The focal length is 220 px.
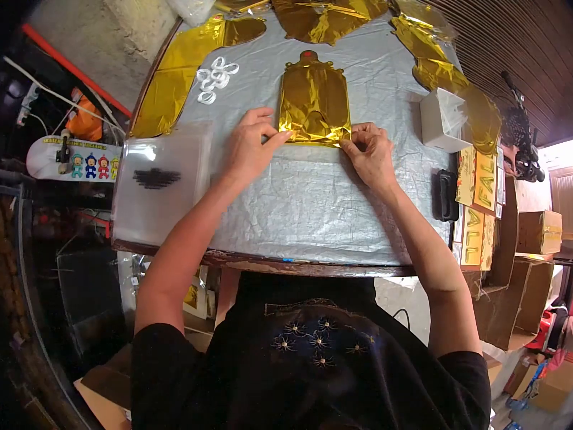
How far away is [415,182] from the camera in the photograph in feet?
1.284

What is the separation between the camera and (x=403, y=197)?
0.317m

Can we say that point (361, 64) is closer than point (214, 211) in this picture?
No

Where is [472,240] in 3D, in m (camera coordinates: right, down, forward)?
(0.426, 0.060, 0.373)

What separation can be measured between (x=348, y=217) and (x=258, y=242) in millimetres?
167

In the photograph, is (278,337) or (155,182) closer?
(278,337)

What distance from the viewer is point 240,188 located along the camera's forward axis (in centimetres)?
32.6

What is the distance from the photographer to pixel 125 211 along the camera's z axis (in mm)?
363

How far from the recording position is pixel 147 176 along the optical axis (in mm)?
372

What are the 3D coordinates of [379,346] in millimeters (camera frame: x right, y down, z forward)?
(116, 170, 229)

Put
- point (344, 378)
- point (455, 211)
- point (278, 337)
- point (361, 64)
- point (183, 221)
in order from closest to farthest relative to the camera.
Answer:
point (344, 378) < point (278, 337) < point (183, 221) < point (455, 211) < point (361, 64)

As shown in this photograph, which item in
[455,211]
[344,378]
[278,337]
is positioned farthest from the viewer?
[455,211]

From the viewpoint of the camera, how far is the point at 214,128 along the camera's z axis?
0.395 metres

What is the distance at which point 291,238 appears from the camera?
38.5cm

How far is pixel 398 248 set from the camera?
0.384m

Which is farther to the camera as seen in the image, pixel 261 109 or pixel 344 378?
pixel 261 109

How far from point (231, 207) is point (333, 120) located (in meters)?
0.249

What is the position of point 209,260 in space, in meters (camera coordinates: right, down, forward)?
(-0.138, 0.079, 0.370)

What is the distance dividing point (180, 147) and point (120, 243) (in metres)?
0.234

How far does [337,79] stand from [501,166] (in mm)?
464

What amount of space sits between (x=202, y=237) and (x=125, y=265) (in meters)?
0.870

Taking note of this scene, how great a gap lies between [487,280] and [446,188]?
2.986 feet

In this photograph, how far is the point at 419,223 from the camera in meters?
0.303
